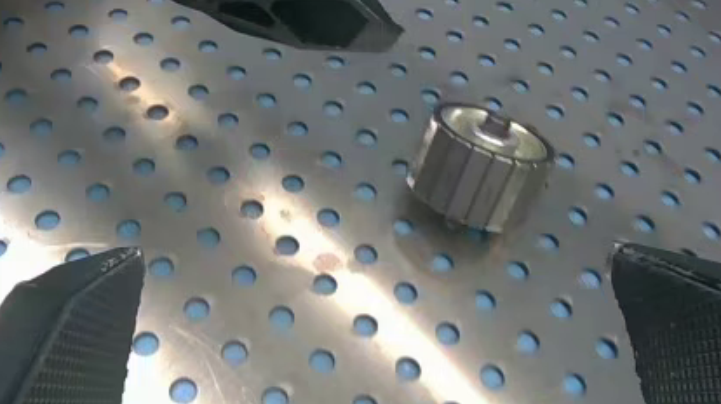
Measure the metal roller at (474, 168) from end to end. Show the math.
Physical size ≈ 3.4 cm
Endpoints: (421, 146), (535, 193)
Size in pixels = √((535 - 421)² + (193 - 146)²) = 123 px
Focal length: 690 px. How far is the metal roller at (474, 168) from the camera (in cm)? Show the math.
Depth = focal length × physical size / size in pixels = 690 × 3.4 / 123 = 19.1 cm
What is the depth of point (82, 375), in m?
0.078
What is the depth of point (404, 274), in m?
0.199
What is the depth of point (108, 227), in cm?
19.3
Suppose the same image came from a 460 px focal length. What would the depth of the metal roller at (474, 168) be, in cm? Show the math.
Depth = focal length × physical size / size in pixels = 460 × 3.4 / 123 = 12.7 cm
